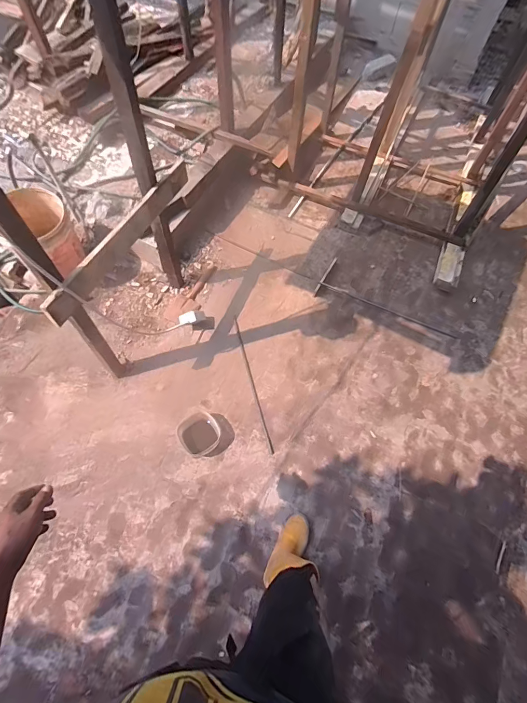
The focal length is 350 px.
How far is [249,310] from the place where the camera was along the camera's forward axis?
1.721m

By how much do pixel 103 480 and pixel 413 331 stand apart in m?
1.496

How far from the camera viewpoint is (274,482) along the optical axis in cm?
134.7

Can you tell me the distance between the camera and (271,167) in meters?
2.019

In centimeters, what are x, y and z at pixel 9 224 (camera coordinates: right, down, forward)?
(-63.1, -31.6, 86.4)

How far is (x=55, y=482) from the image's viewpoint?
4.251 feet

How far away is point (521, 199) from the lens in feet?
7.052

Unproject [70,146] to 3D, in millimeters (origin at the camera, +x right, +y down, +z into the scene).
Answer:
(-1064, -1126, 1916)

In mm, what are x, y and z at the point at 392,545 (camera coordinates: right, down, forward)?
(461, 695, 1245)

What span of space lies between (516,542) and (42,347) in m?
2.054

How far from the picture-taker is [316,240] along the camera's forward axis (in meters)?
1.934

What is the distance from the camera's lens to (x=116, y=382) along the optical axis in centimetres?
150.5

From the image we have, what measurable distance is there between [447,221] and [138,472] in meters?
2.046

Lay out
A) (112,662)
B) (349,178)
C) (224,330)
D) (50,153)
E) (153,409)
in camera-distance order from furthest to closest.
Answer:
(349,178) → (50,153) → (224,330) → (153,409) → (112,662)

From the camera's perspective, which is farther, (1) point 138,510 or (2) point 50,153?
(2) point 50,153

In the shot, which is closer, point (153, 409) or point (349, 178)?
point (153, 409)

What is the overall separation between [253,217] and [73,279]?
120.2 cm

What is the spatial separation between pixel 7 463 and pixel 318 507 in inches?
46.96

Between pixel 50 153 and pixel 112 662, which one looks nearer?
pixel 112 662

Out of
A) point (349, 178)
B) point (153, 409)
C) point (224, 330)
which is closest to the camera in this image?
point (153, 409)

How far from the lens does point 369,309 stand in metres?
1.754

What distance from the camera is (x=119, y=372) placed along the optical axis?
5.025ft

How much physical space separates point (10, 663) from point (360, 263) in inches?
81.55
